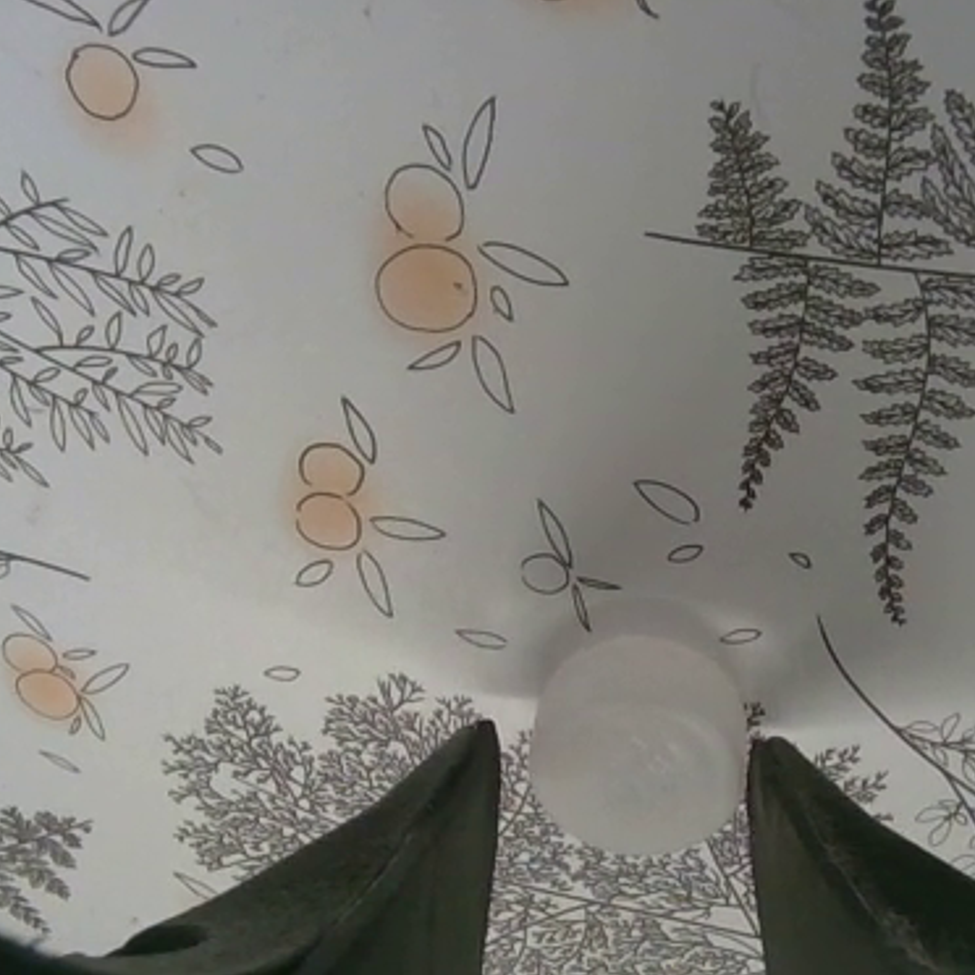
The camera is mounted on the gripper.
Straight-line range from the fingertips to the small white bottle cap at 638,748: 7 mm.
